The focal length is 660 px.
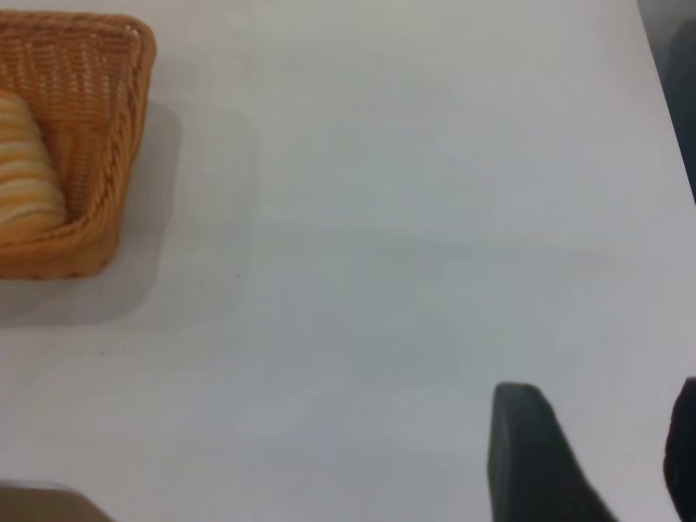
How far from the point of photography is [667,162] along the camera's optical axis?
558 millimetres

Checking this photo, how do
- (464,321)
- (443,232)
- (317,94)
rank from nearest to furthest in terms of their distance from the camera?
1. (464,321)
2. (443,232)
3. (317,94)

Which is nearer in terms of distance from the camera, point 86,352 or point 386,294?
point 86,352

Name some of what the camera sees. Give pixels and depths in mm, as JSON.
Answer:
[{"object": "basket", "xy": [103, 163], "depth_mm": 400}, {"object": "bread", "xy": [27, 163], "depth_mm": 448}]

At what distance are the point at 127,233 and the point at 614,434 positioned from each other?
0.36 meters

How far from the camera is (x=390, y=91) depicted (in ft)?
1.90

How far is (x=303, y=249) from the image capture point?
0.49 m

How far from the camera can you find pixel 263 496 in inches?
15.71

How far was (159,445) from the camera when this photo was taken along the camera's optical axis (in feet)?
1.35

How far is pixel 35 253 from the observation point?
1.227ft

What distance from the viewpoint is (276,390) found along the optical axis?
43.3cm

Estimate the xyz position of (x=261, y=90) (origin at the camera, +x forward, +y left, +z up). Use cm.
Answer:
(57.0, 7.0, 15.1)

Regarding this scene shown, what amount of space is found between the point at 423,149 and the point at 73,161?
274 mm

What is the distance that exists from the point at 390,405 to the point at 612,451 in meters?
0.14

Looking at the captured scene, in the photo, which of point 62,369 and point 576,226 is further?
point 576,226

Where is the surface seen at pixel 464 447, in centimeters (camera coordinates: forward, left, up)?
(42.3, -7.8, -11.5)

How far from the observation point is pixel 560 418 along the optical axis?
0.44 meters

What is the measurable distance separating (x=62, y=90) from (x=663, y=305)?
0.47m
